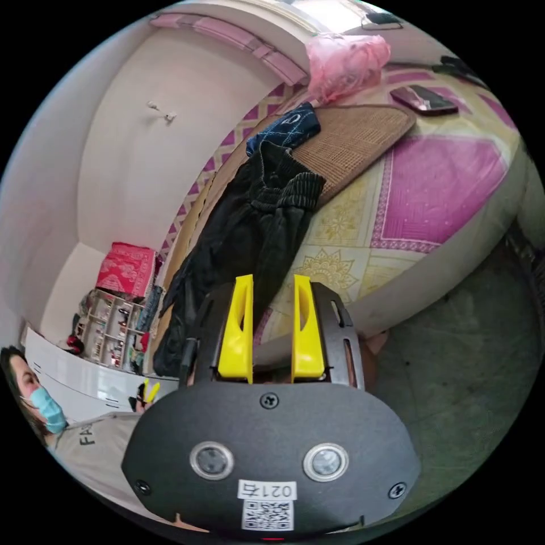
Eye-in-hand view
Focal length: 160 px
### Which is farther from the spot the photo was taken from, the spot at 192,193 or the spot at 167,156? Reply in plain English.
Comparing the spot at 167,156 and the spot at 192,193, the more distant object is the spot at 192,193.

